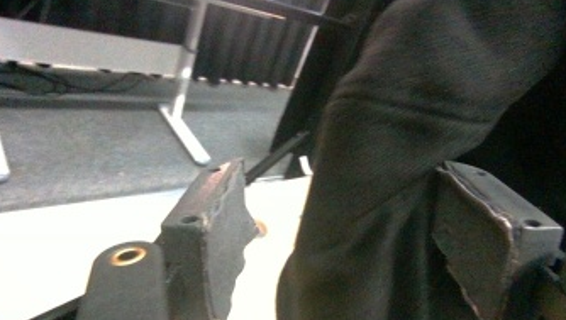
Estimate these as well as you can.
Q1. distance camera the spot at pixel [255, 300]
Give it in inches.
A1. around 17.7 inches

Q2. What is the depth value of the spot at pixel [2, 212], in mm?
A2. around 1129 millimeters

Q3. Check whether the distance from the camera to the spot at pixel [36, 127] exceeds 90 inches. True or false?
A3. false

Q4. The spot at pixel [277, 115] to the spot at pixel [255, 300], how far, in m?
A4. around 1.917 meters

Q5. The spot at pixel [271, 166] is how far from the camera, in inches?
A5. around 60.6 inches

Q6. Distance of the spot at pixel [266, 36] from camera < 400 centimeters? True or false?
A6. true

